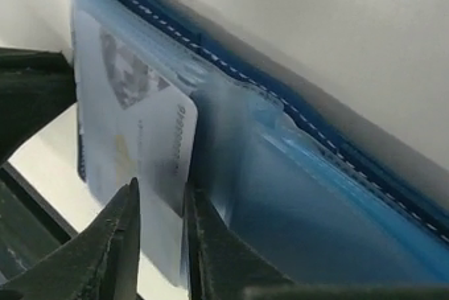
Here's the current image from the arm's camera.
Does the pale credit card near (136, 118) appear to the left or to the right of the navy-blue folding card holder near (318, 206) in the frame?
Left.
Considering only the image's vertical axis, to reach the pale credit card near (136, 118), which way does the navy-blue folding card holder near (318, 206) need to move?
Up.
